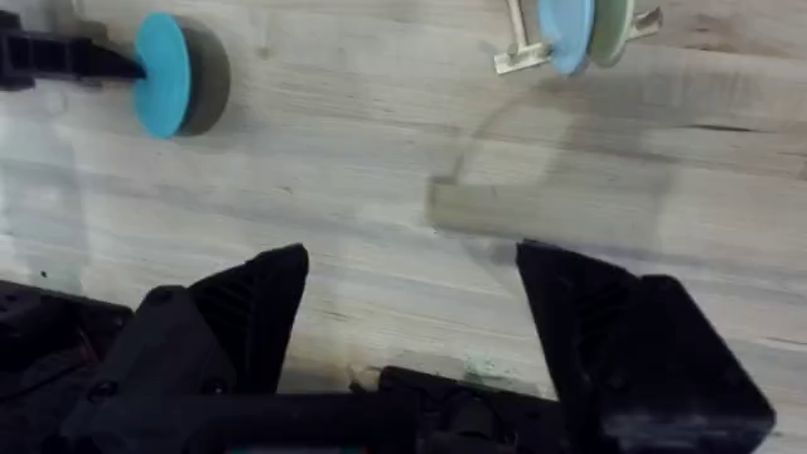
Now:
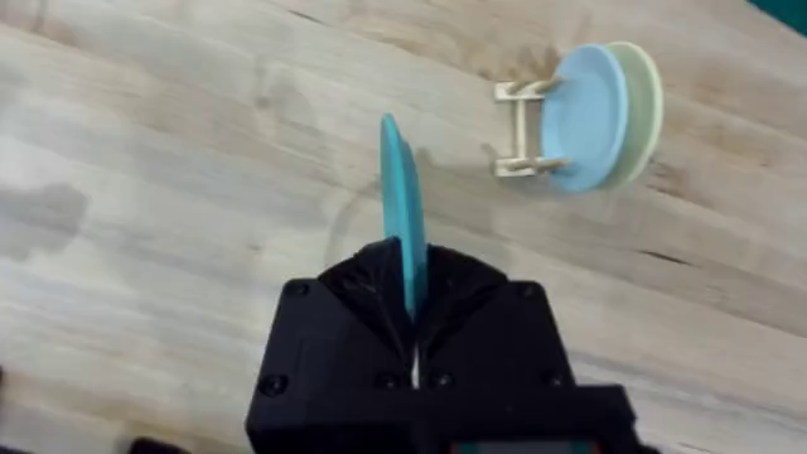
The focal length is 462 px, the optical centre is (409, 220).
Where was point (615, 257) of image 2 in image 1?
[656, 139]
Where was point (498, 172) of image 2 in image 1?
[498, 69]
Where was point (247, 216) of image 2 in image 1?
[274, 163]
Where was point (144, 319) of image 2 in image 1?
[215, 265]
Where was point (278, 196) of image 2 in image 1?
[295, 139]
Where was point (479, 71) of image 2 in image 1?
out of view
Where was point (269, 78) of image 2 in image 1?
[263, 29]
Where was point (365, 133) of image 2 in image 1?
[359, 60]
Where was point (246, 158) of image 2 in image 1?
[261, 110]
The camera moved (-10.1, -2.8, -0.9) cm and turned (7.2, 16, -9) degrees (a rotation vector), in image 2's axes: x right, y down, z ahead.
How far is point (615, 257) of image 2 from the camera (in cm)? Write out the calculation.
Match in image 1: (656, 139)
Lens distortion: small
With the camera's turn undone = (656, 139) rotated by (-7.2, -16, 9) degrees = (511, 229)
Shift in x = 511 − 615 = -104 px
Pixels from centre = 511 − 409 = 102 px
Depth = (focal length × move right − pixels from centre × move ahead) / shift = (462 × (-10.1) − 102 × (-0.9)) / (-104) = (-4666.2 − (-91.8)) / (-104) = -4574.4 / (-104) = 44.0 cm
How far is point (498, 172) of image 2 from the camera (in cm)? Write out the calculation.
Match in image 1: (498, 69)
Lens distortion: small
With the camera's turn undone = (498, 69) rotated by (-7.2, -16, 9) degrees = (384, 138)
Shift in x = 384 − 498 = -114 px
Pixels from centre = 384 − 409 = -25 px
Depth = (focal length × move right − pixels from centre × move ahead) / shift = (462 × (-10.1) − (-25) × (-0.9)) / (-114) = (-4666.2 − 22.5) / (-114) = -4688.7 / (-114) = 41.1 cm
